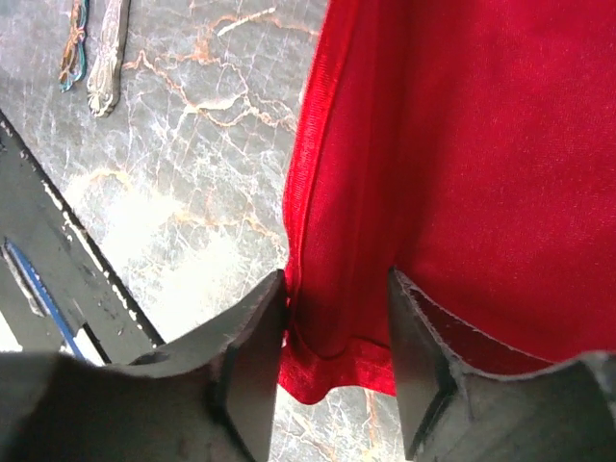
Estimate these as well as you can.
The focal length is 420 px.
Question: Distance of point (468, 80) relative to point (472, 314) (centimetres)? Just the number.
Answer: 8

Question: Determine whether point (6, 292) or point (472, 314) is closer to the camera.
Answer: point (472, 314)

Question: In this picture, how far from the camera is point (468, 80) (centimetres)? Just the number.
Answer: 13

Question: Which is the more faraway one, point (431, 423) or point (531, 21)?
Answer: point (531, 21)

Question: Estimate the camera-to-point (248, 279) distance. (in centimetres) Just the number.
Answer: 19

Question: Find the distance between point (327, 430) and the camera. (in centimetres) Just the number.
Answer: 17

